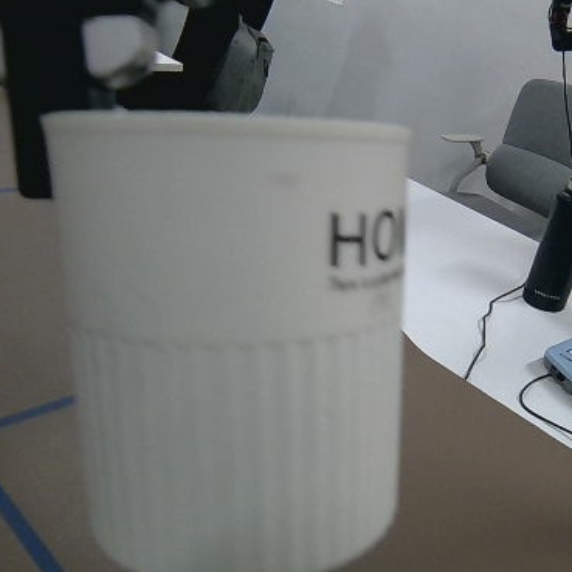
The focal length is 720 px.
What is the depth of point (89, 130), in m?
0.15
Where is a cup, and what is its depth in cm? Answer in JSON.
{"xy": [234, 244], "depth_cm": 14.9}
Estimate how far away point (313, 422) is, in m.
0.16
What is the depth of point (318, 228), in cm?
15.5
